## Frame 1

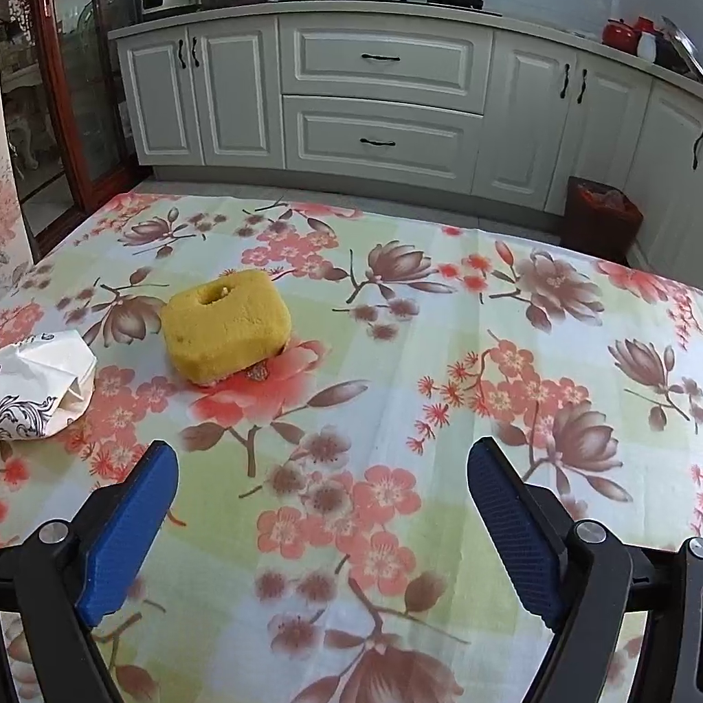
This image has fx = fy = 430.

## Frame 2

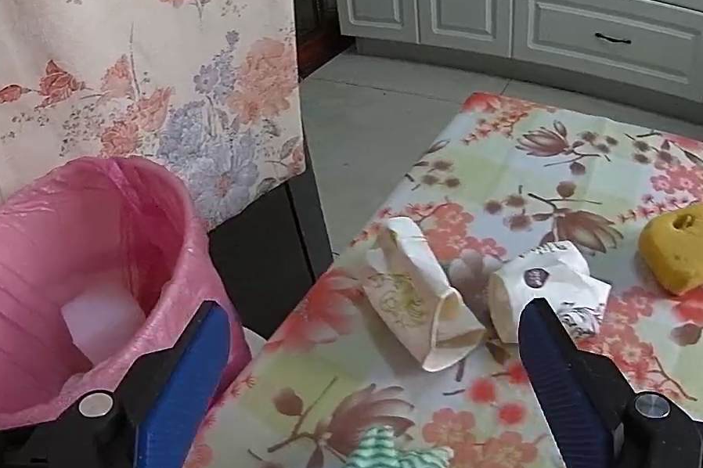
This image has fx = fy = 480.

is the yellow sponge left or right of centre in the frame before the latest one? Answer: left
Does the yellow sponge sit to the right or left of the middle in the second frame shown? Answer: right
